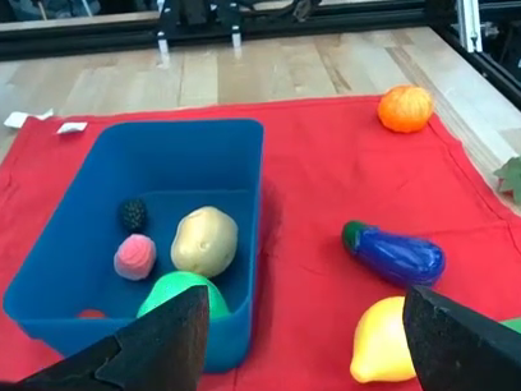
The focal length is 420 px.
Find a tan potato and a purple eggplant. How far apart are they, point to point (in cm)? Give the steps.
Tan potato: at (204, 244), depth: about 27.1 cm
Purple eggplant: at (402, 257), depth: about 26.7 cm
Gap in the image plane: about 12.9 cm
Depth gap = 27.1 - 26.7 = 0.4 cm
Total distance = sqrt(gap in the image plane^2 + depth gap^2) = sqrt(12.9^2 + 0.4^2) = 12.9 cm
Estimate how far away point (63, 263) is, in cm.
25.0
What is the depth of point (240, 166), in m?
0.346
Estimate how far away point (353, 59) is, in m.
0.557
